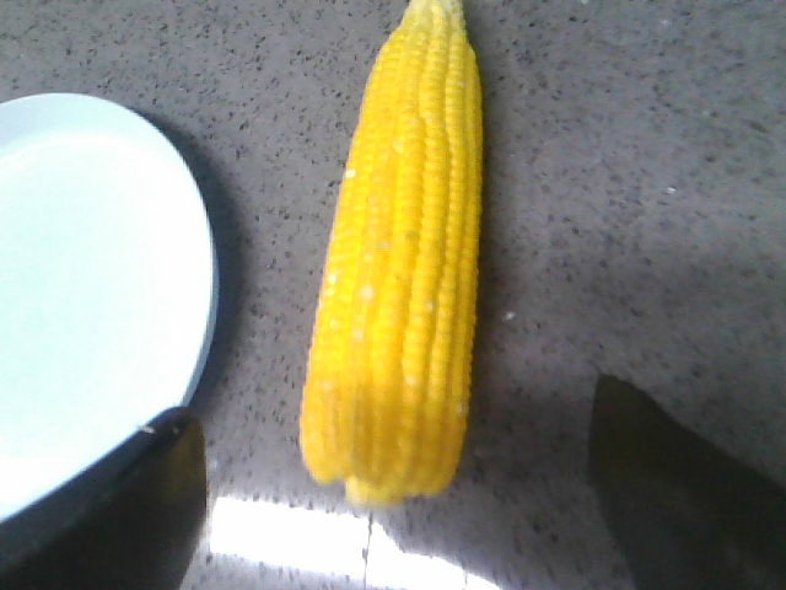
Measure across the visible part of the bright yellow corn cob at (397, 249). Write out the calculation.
Actual size ≈ 4.7 cm
Edge pixels: (330, 242), (475, 258)
Apparent size = √((475 − 330)² + (258 − 242)²) = 146 px
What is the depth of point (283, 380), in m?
0.228
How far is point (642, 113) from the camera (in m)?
0.225
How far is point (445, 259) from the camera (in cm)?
18.6
